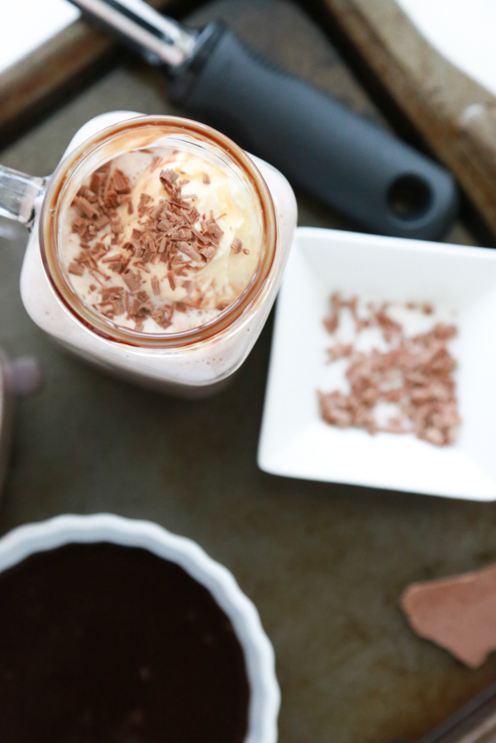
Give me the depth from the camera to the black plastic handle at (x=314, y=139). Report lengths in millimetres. From where the picture was taken, the black plastic handle at (x=314, y=139) is about 333 mm away.
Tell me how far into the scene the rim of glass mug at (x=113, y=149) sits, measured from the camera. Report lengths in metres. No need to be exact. Relative to the camera, the rim of glass mug at (x=113, y=149) sits at a depth of 0.24 m.
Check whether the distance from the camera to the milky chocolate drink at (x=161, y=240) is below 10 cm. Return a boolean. False
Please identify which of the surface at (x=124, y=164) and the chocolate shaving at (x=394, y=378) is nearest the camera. Looking at the surface at (x=124, y=164) and the chocolate shaving at (x=394, y=378), the camera sits closer to the surface at (x=124, y=164).
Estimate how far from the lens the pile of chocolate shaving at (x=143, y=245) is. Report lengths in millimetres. The pile of chocolate shaving at (x=143, y=245) sits 241 mm from the camera.
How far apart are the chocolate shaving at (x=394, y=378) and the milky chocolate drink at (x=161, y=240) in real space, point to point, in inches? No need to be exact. The direct distance between the chocolate shaving at (x=394, y=378) and the milky chocolate drink at (x=161, y=240) works out to 6 in.
